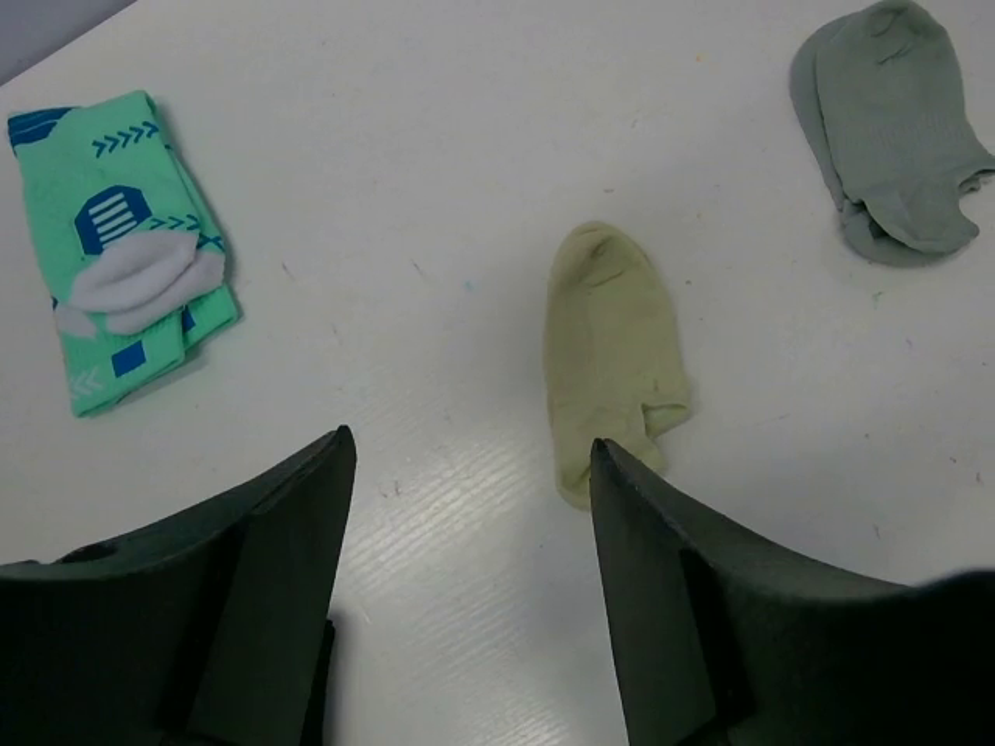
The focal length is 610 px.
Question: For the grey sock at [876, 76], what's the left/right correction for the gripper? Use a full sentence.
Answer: The arm's lateral step to align the jaws with the grey sock at [876, 76] is 0.23 m to the right.

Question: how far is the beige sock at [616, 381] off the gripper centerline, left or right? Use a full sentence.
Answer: Compared with the fingertips, the beige sock at [616, 381] sits off to the side by 0.07 m to the right.

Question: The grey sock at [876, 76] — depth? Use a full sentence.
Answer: The estimated depth of the grey sock at [876, 76] from the camera is 0.35 m.

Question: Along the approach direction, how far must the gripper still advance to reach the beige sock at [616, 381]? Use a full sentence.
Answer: Along the gripper's pointing direction, the beige sock at [616, 381] lies ahead of the fingertips by 0.13 m.

